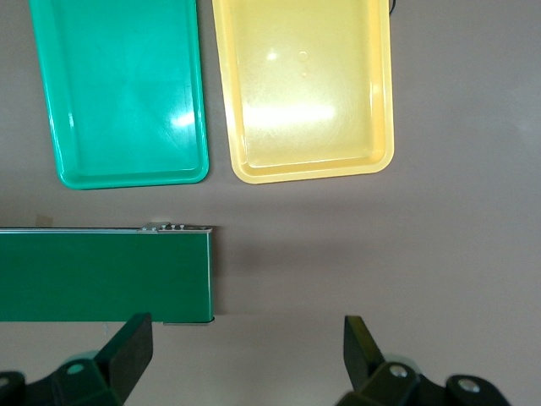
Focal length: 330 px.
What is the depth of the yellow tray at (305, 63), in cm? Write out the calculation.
True size: about 26.5 cm
Edge pixels: (223, 92), (390, 85)
Size in the image = sqrt((390 - 223)^2 + (92 - 85)^2) = 167 px
Depth = focal length * true size / size in the image = 330 * 26.5 / 167 = 52.4 cm
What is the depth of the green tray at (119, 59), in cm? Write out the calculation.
True size: about 25.0 cm
Edge pixels: (45, 97), (200, 84)
Size in the image = sqrt((200 - 45)^2 + (97 - 84)^2) = 156 px
Depth = focal length * true size / size in the image = 330 * 25.0 / 156 = 52.9 cm
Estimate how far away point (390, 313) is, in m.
0.600
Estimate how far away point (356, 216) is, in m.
0.572
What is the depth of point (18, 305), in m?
0.524
